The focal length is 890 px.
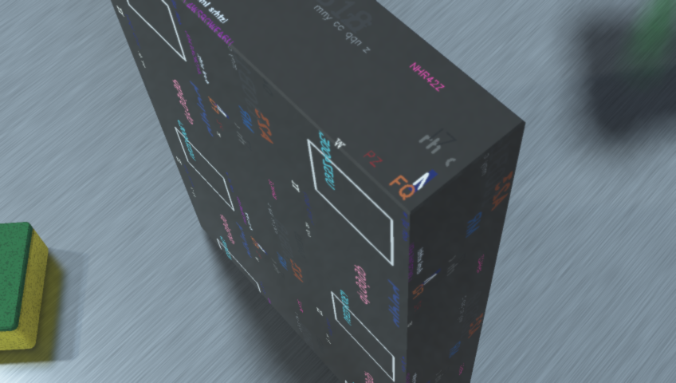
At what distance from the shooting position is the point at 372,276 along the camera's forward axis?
1.160 feet

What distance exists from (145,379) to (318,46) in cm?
31.7

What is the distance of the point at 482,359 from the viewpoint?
55.3 cm

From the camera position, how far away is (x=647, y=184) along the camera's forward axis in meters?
0.609

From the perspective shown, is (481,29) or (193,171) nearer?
(193,171)

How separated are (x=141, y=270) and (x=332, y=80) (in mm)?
331

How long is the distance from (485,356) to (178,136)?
0.762 feet

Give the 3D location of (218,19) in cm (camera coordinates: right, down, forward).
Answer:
(-4.3, -6.2, 32.5)

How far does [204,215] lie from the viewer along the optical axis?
574 millimetres

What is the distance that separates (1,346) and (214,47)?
32.4 centimetres

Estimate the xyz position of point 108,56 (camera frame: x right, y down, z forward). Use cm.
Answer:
(-17.8, -10.5, 69.5)

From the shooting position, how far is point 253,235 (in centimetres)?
48.9

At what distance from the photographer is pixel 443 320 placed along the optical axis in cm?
39.0

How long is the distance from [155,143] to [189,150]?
0.173 meters

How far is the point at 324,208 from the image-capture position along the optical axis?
13.76 inches

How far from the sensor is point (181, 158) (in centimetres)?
51.8

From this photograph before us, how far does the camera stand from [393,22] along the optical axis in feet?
1.046

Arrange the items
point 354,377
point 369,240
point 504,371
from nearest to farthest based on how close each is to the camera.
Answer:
1. point 369,240
2. point 354,377
3. point 504,371

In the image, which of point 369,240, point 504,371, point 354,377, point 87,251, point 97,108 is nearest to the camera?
point 369,240

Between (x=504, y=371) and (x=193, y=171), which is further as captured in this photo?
(x=504, y=371)

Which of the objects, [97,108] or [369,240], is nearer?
[369,240]

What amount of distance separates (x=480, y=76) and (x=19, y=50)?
1.181 feet

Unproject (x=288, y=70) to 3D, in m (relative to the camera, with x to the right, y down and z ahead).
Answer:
(-0.017, -0.042, 0.311)
